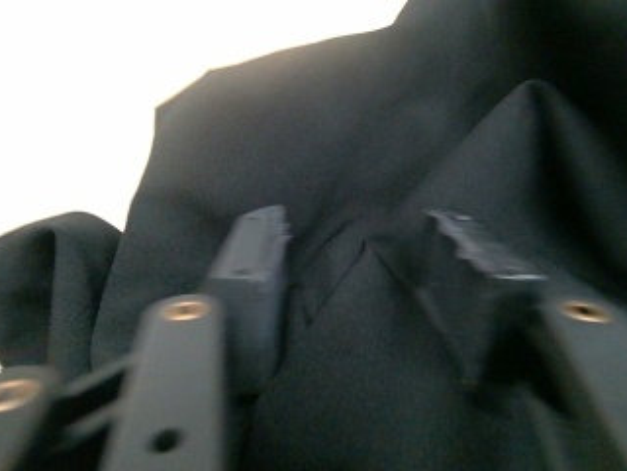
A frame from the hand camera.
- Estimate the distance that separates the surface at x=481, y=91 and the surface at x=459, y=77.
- 1.0 cm.
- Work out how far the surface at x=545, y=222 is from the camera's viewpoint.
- 15.7 cm.
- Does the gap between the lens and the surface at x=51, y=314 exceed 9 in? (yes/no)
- No.
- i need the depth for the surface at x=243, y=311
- 7.4 cm.
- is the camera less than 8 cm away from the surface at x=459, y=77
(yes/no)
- No.
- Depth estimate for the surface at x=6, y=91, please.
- 13.9 cm.
